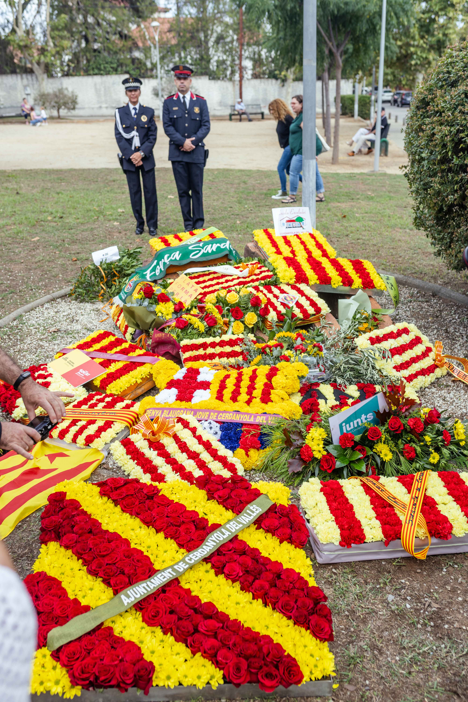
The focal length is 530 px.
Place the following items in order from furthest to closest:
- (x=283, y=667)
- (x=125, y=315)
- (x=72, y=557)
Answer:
1. (x=125, y=315)
2. (x=72, y=557)
3. (x=283, y=667)

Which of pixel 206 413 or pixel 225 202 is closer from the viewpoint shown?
pixel 206 413

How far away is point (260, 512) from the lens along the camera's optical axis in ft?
8.49

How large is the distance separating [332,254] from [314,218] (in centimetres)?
136

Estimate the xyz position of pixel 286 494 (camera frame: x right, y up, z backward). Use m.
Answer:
(0.28, -0.76, -2.79)

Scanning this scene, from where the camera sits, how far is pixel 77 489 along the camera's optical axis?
2.79 m

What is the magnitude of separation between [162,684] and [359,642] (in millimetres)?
837

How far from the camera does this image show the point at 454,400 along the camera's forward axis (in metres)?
3.93

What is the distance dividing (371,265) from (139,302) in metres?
2.37

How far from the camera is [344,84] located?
140 ft

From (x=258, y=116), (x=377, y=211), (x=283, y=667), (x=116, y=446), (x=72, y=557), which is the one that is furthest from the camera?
(x=258, y=116)

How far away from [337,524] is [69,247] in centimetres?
661

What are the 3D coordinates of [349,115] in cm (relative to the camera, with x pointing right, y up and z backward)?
(776, 1576, -3522)

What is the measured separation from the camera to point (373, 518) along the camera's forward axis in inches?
103

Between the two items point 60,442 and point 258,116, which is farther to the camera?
point 258,116

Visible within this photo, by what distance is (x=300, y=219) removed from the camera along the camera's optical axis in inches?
238

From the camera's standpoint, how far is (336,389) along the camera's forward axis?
3.72 m

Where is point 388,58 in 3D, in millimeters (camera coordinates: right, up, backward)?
(5393, 10216, -18391)

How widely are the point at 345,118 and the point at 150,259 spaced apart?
30908 millimetres

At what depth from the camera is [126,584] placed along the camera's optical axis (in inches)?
87.3

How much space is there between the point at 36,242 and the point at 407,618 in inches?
300

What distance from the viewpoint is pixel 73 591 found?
7.30 feet

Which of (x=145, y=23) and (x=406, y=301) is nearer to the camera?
(x=406, y=301)
